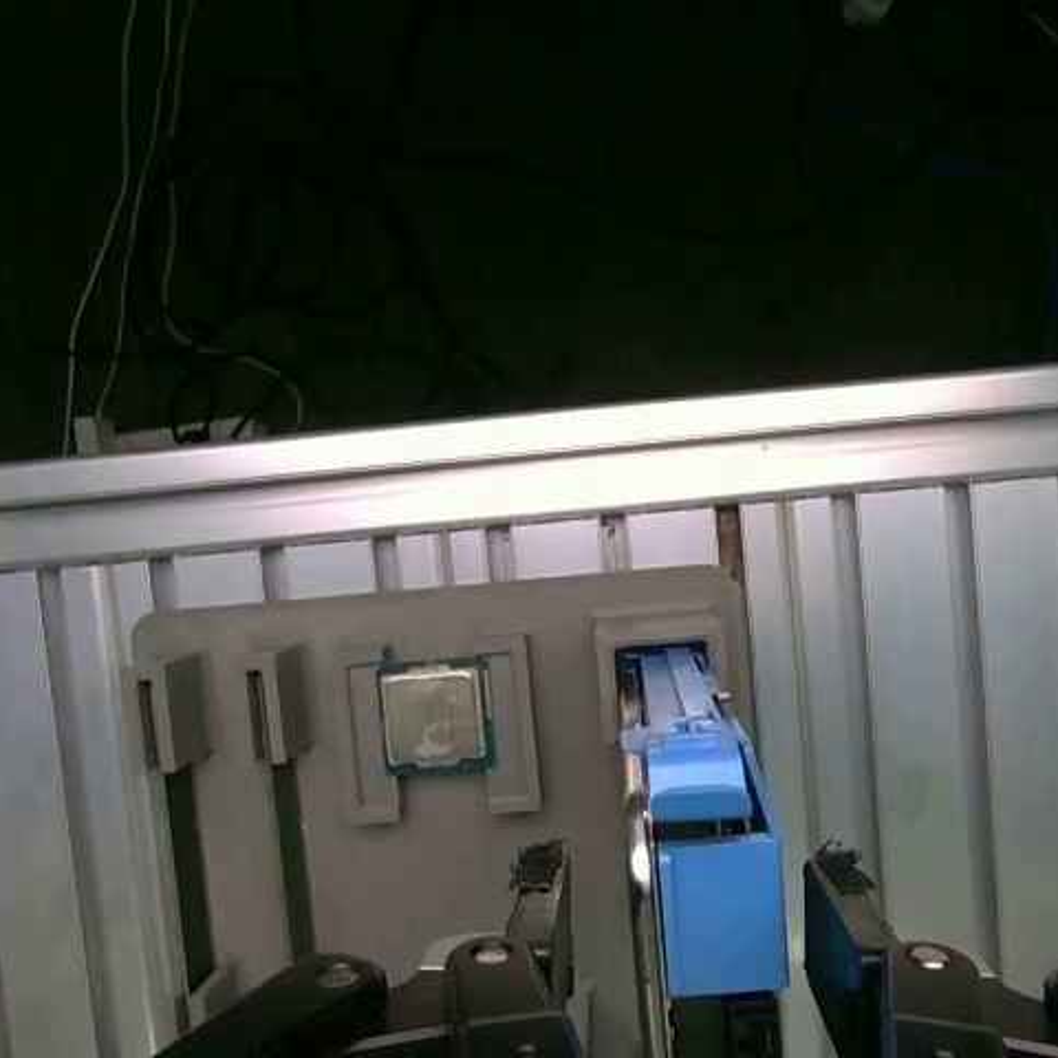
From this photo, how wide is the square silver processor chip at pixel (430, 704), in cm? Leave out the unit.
3.4
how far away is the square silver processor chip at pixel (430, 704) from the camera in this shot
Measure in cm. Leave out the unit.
28.3
